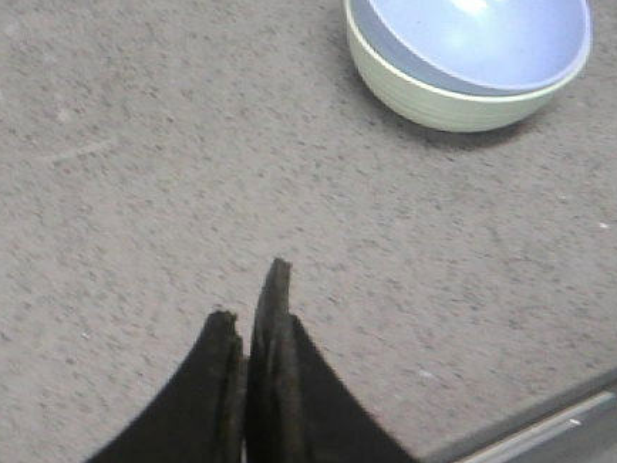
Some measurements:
Q: Tell me the distance between the camera and the spot at pixel (316, 452). Roughly is fine. Say it as you would aloud.
A: seven centimetres
Q: distance camera the spot at pixel (550, 44)
Roughly is fine. Say it as you would aloud.
A: thirty-nine centimetres
Q: Please verify whether the lens is less than 5 centimetres from the spot at pixel (263, 432). Reply YES or NO.
A: NO
Q: Camera distance of the spot at pixel (515, 320)? Roughly is fine. Say it as you would aloud.
A: thirty-five centimetres
Q: Is it the spot at pixel (521, 138) or the spot at pixel (157, 273) that's farther from the camera?
A: the spot at pixel (521, 138)
Q: Could you estimate how far the spot at pixel (478, 327) is from the camera? Roughly is fine. Say it as you would aloud.
A: thirty-four centimetres
